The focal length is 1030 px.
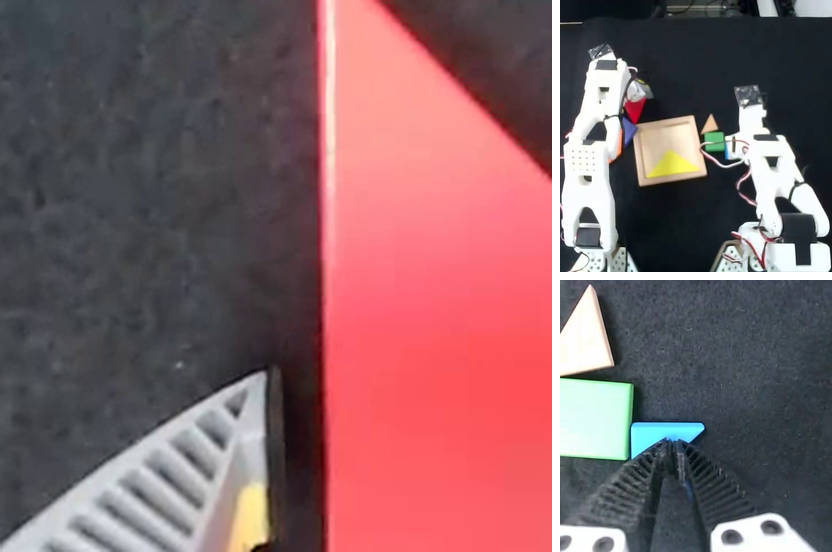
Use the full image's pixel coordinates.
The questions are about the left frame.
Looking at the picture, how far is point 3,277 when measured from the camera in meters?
0.114

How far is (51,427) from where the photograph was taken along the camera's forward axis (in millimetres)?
121

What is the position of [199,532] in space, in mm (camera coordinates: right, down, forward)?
(-7, 25, 100)

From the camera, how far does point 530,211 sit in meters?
0.108

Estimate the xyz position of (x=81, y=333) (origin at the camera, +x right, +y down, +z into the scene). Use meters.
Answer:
(-0.022, 0.006, 0.117)

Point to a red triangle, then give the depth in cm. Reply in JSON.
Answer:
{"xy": [461, 327], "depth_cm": 11.0}

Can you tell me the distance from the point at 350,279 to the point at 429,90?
0.022 metres

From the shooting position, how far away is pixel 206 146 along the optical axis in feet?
0.355

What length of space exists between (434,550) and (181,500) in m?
0.038

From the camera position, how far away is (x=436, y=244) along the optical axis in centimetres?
10.8

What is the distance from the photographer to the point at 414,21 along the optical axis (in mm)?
103

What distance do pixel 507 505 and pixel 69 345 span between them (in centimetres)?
5.4

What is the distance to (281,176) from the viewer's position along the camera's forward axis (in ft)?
0.360

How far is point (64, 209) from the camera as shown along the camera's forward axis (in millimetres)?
111

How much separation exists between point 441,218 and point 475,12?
0.070 ft
